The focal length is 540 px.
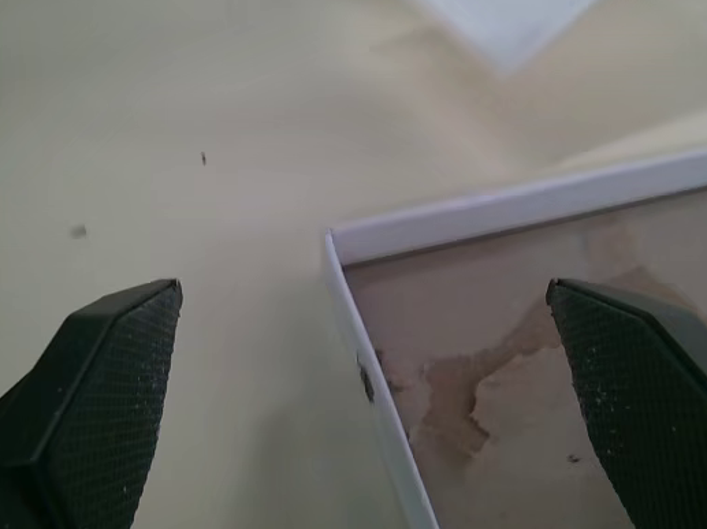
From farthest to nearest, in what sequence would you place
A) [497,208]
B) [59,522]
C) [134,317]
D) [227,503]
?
1. [497,208]
2. [227,503]
3. [134,317]
4. [59,522]

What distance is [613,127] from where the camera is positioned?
19.9 cm

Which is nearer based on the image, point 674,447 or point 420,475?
point 674,447

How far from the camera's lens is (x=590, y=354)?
9.1cm

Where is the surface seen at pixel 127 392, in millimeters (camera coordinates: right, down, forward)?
(-32, 18, 73)

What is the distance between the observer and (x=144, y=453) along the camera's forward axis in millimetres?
79

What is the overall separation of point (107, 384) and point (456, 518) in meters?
0.08

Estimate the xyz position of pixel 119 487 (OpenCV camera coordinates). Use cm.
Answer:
(-3.1, 3.0, 7.0)

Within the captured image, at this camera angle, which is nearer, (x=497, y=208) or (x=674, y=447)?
(x=674, y=447)

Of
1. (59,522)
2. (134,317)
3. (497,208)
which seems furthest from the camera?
(497,208)

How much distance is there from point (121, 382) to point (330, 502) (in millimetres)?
67

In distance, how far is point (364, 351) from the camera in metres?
0.12

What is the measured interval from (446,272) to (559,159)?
68mm

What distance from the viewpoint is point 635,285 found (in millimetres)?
164

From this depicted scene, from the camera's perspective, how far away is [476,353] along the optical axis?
0.14m

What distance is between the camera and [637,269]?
16.7 centimetres

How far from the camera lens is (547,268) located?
162mm

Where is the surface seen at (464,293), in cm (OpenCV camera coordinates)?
(3.1, 0.8, 15.3)

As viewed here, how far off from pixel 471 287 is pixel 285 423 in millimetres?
64

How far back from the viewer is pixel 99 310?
7.5 centimetres

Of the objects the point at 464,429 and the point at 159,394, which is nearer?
the point at 159,394
